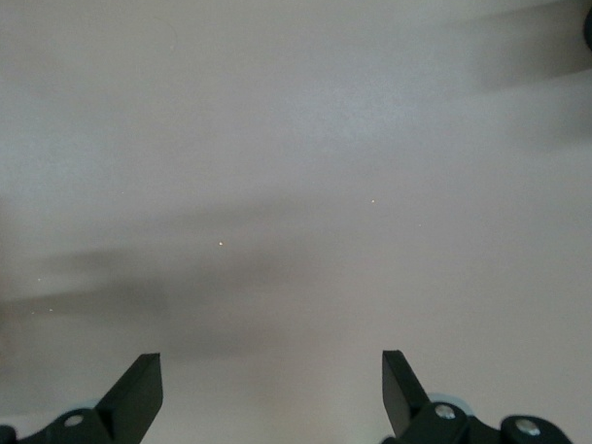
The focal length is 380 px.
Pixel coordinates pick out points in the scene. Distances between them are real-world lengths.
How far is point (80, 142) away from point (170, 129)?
14.5 centimetres

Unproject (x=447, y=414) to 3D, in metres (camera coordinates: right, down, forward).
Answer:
(0.041, 0.052, 0.102)

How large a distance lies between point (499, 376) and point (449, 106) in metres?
0.449

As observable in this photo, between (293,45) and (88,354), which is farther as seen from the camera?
(88,354)

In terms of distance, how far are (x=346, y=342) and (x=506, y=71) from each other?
18.83 inches

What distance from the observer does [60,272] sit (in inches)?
24.37

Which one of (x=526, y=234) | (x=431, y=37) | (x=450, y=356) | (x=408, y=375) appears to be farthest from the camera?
(x=450, y=356)

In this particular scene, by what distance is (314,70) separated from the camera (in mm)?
545

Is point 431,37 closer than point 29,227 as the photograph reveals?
Yes

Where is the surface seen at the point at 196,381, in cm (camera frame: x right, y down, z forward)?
(-17.1, 27.5, 64.5)

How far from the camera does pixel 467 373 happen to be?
24.51 inches

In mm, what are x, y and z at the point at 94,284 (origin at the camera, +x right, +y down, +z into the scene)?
(-334, 103, 620)

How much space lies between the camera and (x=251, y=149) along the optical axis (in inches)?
22.43

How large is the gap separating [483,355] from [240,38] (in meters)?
0.627

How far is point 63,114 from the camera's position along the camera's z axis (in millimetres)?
571

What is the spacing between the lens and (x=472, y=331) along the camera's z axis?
1.996 ft

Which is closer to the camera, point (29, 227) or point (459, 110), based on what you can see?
point (459, 110)

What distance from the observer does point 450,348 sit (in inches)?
24.23

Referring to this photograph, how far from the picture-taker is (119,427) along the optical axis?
0.116m

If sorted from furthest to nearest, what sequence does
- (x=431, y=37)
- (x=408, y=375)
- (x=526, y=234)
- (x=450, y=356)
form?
(x=450, y=356)
(x=526, y=234)
(x=431, y=37)
(x=408, y=375)

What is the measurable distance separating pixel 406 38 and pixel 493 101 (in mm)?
156

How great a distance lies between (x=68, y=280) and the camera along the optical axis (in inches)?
24.45

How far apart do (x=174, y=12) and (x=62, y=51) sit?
0.588 ft
